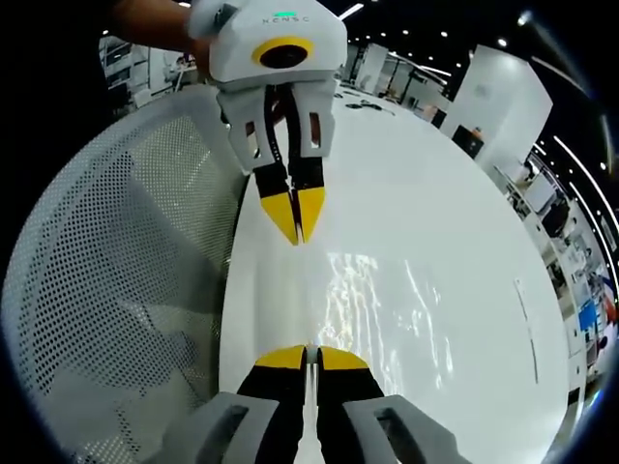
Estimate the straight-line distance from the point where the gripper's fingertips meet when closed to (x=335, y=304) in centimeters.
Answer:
7.0

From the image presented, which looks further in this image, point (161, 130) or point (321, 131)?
point (161, 130)

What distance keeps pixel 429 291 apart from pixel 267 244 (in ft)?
0.695

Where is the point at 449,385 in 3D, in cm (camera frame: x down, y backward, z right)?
(15.9, -15.6, 16.2)

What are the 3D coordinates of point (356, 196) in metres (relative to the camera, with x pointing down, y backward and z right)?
(-0.082, -0.307, 0.072)

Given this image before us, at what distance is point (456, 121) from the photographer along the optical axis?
1824 mm

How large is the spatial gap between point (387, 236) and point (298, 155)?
18.5cm

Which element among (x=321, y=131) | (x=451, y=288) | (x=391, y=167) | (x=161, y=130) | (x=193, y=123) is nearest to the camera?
(x=321, y=131)

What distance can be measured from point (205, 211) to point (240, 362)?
165 millimetres

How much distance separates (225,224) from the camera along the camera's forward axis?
0.235m

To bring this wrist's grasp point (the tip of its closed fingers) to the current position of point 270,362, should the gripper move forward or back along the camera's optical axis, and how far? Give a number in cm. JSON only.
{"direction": "back", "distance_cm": 4.4}

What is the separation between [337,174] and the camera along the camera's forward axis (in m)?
0.334

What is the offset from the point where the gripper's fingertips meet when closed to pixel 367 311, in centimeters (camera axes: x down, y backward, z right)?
(0.9, -7.0, 4.7)

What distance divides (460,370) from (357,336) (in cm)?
15.8

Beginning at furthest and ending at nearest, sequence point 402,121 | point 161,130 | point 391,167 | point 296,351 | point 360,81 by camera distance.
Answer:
point 360,81 → point 402,121 → point 391,167 → point 161,130 → point 296,351

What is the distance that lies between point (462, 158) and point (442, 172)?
57.1 centimetres

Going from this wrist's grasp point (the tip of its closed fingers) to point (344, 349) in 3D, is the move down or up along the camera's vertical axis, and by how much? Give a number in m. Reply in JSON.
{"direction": "down", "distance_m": 0.037}

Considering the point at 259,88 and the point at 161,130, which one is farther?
the point at 161,130

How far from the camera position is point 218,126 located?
0.236 meters

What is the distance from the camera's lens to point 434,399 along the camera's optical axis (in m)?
0.145

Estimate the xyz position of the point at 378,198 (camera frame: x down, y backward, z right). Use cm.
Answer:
(-8.4, -31.9, 11.4)

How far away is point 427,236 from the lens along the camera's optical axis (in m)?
0.294

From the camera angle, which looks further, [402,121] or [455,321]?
[402,121]

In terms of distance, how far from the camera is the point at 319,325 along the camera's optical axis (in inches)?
7.09

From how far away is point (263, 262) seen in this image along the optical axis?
0.206 meters

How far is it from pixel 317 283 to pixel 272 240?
7.0 centimetres

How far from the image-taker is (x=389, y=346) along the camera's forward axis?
0.179 m
